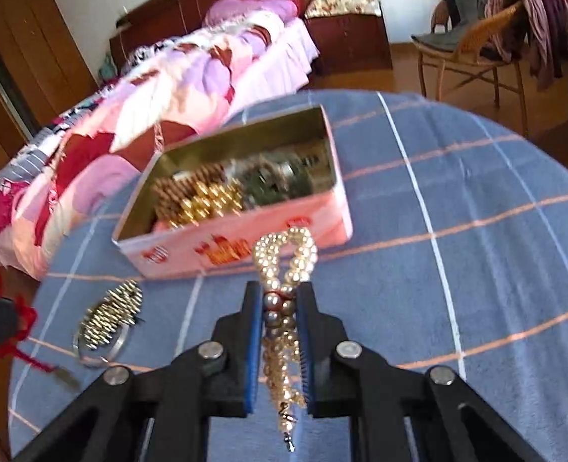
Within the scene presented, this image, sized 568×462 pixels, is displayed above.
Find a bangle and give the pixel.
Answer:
(106, 320)

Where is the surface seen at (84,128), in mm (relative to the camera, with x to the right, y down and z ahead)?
(-668, -333, 832)

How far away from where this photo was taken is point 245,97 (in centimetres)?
102.7

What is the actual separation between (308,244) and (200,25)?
2520mm

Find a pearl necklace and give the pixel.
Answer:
[284,258]

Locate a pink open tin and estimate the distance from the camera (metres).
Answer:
(234, 245), 0.228 metres

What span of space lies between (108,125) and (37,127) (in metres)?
2.426

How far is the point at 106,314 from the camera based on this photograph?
23.3 centimetres

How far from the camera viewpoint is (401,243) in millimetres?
206

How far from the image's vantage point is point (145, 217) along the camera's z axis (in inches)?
11.29

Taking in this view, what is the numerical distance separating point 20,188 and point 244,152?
118.2 cm

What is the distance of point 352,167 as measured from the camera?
27.9 cm

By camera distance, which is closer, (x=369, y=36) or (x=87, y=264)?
(x=87, y=264)

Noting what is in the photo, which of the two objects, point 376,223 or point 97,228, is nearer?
point 376,223

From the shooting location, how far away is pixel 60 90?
7.798ft

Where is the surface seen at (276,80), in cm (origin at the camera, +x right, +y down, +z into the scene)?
(-2.9, -67.8, 127.7)

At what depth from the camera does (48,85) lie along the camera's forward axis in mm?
2232

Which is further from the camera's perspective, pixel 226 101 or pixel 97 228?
pixel 226 101

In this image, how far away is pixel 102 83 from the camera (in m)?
2.565

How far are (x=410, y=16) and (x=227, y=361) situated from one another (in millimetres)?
2506
